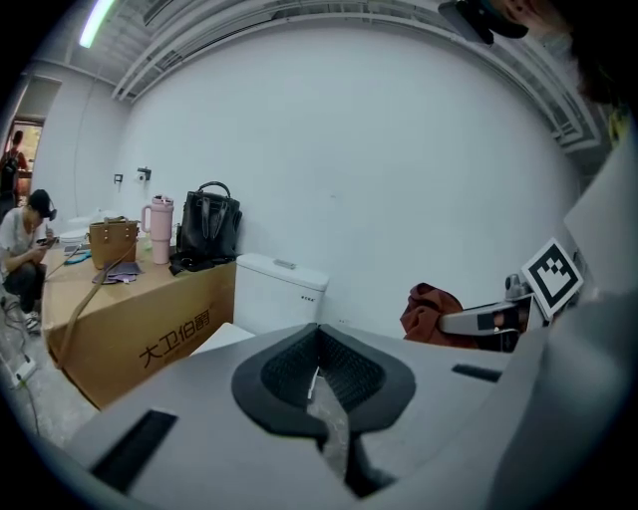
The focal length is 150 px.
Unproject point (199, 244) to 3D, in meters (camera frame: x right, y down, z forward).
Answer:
(-0.468, -0.035, 0.508)

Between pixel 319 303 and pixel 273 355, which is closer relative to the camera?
pixel 273 355

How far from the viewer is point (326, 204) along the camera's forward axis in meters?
0.666

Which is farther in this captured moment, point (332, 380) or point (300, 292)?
point (300, 292)

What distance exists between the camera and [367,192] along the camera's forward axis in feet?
2.081

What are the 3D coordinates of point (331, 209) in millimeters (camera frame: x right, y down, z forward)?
(61, -198, 666)

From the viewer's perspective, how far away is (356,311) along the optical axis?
0.714 m

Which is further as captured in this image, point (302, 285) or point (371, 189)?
point (371, 189)

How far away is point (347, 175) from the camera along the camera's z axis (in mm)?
635

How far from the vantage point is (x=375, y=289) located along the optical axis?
2.258ft

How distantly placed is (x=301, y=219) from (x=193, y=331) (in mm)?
679

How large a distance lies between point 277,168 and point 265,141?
185mm

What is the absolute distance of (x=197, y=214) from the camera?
0.499 m

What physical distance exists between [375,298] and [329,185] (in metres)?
0.579

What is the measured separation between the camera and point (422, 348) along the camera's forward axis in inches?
2.59

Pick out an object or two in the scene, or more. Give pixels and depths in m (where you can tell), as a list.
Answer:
- cardboard box (139, 324)
- pink tumbler (158, 230)
- toilet (279, 292): 0.522 m
- black handbag (209, 224): 0.534 m
- white wall (379, 149): 0.597 m

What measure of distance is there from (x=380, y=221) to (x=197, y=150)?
1.209 m

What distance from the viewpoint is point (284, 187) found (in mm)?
682
